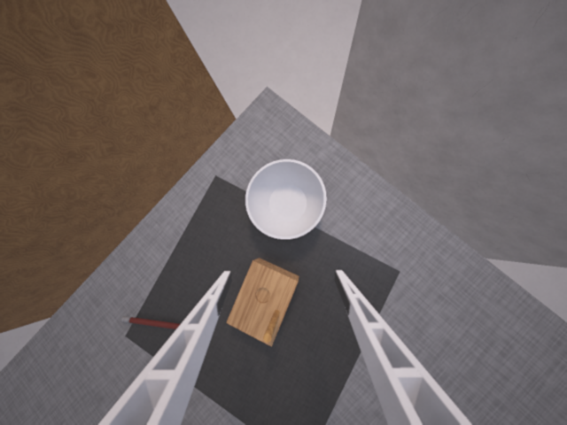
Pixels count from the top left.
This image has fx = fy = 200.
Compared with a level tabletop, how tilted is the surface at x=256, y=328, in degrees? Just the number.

0

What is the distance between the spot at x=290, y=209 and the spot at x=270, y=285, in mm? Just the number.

111

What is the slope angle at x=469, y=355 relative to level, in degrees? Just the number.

0

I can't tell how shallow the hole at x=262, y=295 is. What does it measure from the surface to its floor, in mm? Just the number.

4

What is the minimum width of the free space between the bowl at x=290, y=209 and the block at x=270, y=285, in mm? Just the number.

40

